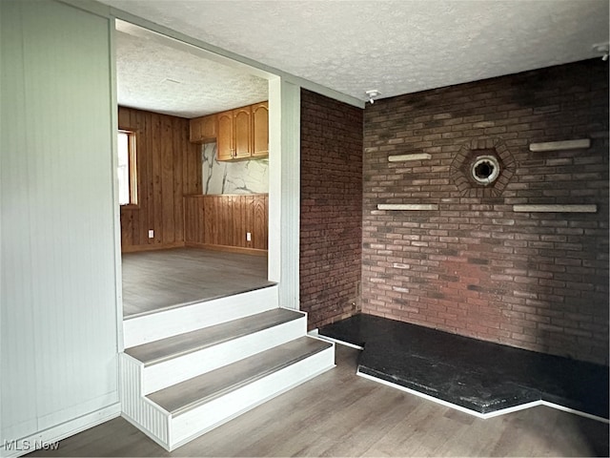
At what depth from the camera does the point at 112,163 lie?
261 centimetres

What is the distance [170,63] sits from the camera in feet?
12.8

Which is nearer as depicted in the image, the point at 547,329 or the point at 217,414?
the point at 217,414

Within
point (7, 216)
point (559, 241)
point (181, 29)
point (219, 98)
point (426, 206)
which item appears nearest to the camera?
point (7, 216)

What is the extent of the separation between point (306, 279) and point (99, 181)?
2.22 meters

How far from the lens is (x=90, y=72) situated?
8.14 feet

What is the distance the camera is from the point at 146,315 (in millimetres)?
2836

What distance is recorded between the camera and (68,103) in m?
2.39

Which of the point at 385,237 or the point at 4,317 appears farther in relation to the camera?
the point at 385,237

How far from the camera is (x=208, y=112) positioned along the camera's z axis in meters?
6.16

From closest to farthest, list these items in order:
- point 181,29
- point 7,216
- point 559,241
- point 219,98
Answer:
point 7,216
point 181,29
point 559,241
point 219,98

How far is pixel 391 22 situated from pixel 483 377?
2740mm

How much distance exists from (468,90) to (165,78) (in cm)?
328

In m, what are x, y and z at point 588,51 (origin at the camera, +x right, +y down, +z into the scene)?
(2.28, -1.43, 3.14)

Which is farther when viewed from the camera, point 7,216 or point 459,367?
point 459,367

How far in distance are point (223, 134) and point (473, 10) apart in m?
4.33

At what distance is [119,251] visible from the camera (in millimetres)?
2695

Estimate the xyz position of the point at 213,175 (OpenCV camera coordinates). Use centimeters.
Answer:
(-160, -94, 679)

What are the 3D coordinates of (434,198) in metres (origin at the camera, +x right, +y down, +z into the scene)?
(1.41, -0.33, 4.27)

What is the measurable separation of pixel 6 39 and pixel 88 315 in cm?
164

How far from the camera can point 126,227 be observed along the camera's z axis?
6027 millimetres

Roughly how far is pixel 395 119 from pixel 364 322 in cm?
236

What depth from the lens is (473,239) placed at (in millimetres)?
4023
